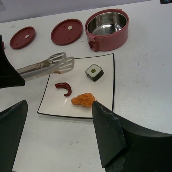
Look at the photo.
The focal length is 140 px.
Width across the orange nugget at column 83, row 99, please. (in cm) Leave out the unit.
3.2
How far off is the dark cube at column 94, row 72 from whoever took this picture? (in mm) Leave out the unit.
422
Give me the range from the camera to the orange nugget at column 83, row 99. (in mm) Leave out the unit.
371
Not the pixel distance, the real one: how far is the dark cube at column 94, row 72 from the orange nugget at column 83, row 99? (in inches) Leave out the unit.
4.0
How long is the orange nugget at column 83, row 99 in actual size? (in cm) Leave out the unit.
7.0
